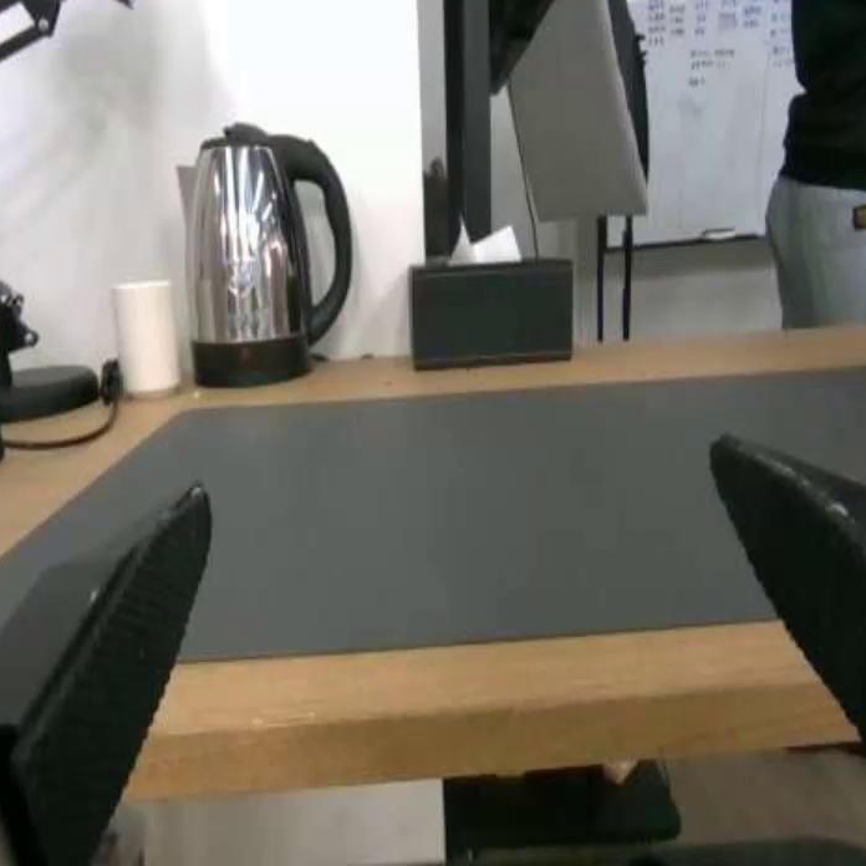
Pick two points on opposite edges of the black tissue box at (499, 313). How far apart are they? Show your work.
True size ~ 19.7 cm
Endpoints: (411, 317), (572, 310)
Size in pixels = sqrt((572 - 411)**2 + (317 - 310)**2) = 161 px
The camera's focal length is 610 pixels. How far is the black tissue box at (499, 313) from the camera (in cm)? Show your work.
Distance = focal length * true size / size in pixels = 610 * 19.7 / 161 = 74.6 cm
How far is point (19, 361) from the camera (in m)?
0.86
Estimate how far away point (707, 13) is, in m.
2.47
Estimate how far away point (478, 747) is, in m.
0.21
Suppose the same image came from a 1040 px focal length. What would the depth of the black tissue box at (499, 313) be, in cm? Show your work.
Distance = focal length * true size / size in pixels = 1040 * 19.7 / 161 = 127.3 cm
